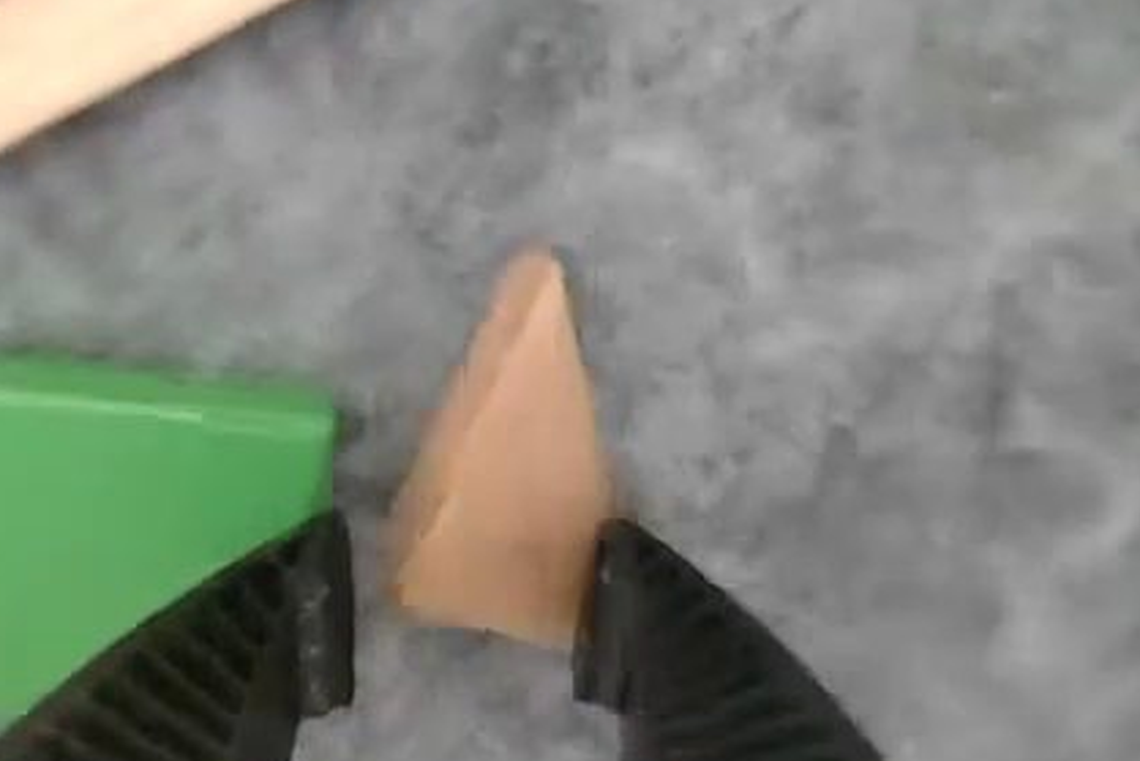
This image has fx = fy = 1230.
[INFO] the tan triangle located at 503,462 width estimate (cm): 2
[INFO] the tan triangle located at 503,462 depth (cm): 12
